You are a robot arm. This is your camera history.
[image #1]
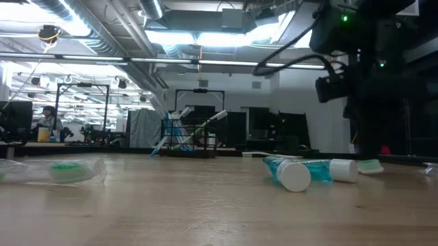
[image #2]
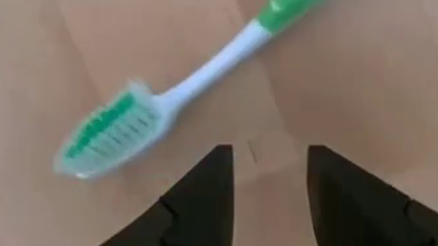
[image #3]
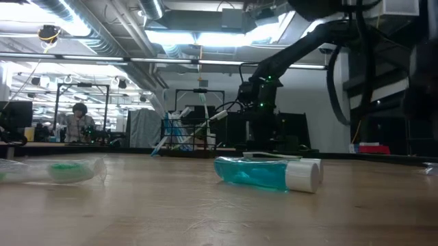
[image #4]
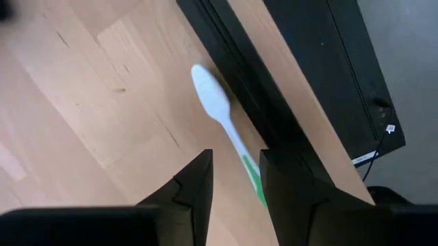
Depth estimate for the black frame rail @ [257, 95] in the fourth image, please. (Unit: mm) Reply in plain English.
I'd say 114 mm.
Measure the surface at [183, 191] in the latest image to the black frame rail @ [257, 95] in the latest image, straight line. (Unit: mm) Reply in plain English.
About 67 mm, straight-line.
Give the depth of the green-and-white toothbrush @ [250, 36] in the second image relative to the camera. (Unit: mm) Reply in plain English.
Depth: 114 mm.
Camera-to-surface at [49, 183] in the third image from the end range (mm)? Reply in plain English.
The camera is 133 mm from the surface at [49, 183] in the third image from the end.
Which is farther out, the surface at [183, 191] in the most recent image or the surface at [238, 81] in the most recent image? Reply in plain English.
the surface at [238, 81] in the most recent image
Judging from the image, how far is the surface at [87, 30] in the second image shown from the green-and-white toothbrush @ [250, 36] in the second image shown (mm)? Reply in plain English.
Close to 46 mm.
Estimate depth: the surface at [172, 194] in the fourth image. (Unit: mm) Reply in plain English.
62 mm.
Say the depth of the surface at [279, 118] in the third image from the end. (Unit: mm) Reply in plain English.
123 mm from the camera.
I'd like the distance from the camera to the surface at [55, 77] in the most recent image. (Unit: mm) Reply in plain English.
Around 132 mm.
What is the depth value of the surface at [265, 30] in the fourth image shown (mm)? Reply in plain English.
118 mm, roughly.
